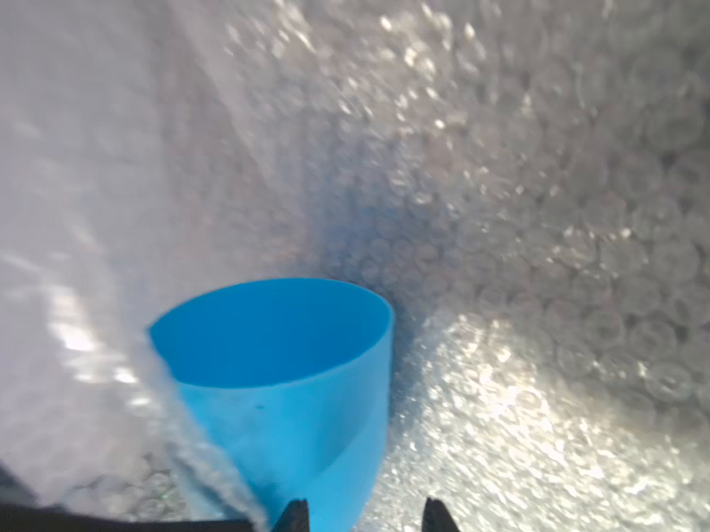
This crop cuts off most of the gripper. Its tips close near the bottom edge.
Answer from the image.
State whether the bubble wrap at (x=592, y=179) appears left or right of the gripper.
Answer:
right
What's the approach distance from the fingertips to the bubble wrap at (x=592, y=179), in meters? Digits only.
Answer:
0.038
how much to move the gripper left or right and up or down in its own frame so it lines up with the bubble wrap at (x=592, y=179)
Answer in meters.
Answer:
right: 0.060; up: 0.075
